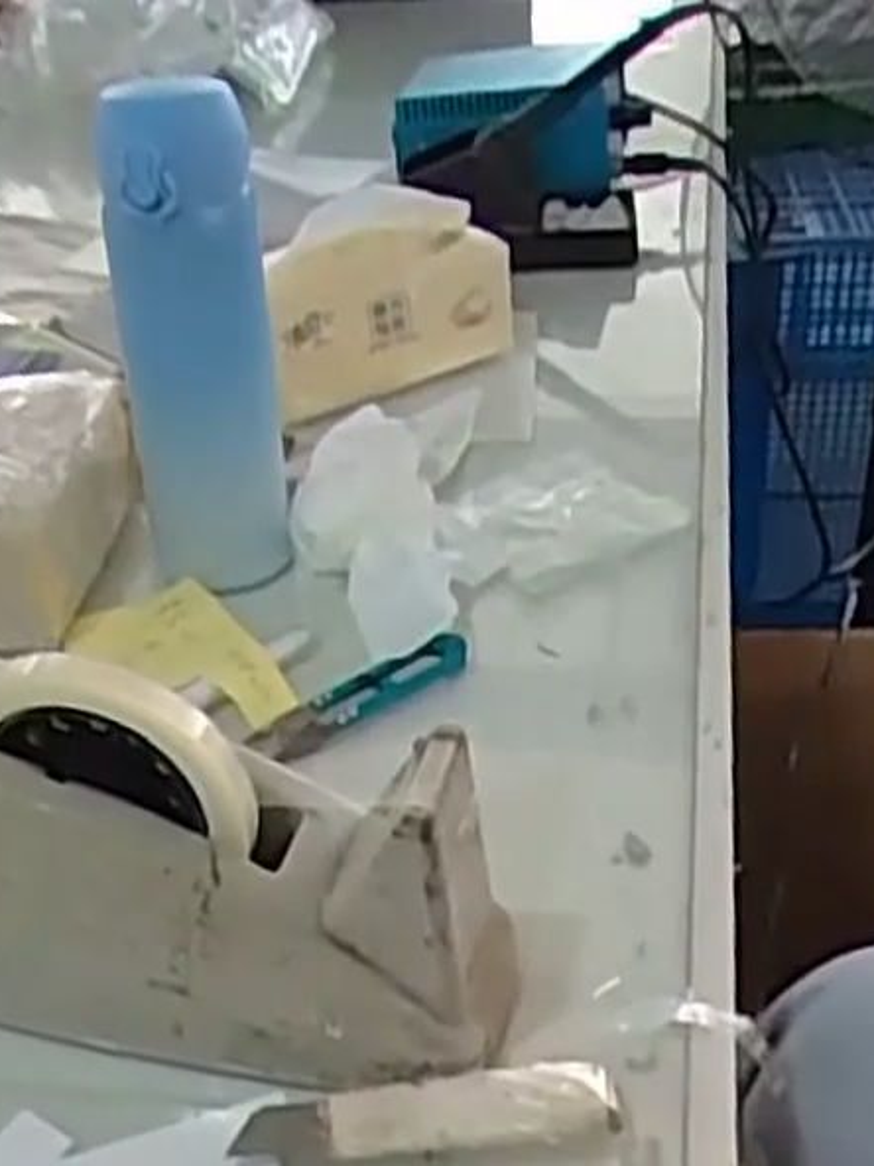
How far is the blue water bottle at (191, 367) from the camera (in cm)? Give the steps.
Edges: (165, 78), (224, 594)
Real size ≈ 22.5 cm
Size in pixels = √((224 − 165)² + (594 − 78)²) = 519 px
Focal length ≈ 1570 px
Distance = focal length × real size / size in pixels = 1570 × 22.5 / 519 = 68.1 cm
